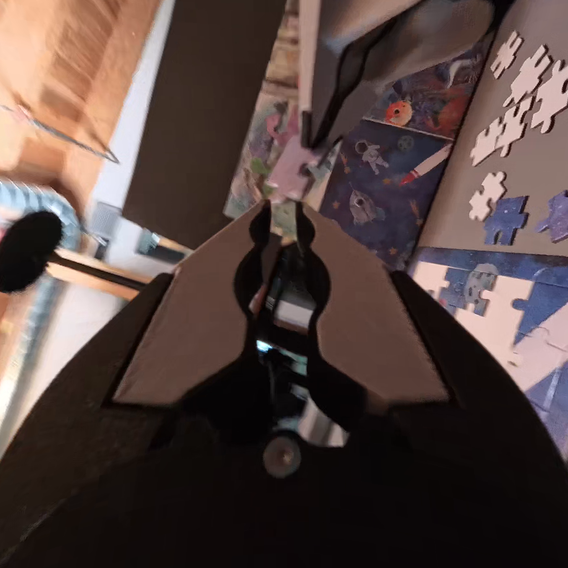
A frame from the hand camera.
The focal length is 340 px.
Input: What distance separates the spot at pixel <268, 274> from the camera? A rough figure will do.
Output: 17 in
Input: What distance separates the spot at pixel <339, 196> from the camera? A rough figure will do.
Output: 14 in
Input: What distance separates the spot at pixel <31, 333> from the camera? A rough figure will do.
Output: 129 in
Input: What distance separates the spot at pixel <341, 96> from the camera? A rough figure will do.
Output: 5 in
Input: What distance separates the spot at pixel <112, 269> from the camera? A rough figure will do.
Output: 91 in
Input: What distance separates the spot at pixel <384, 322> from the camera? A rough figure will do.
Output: 3 in
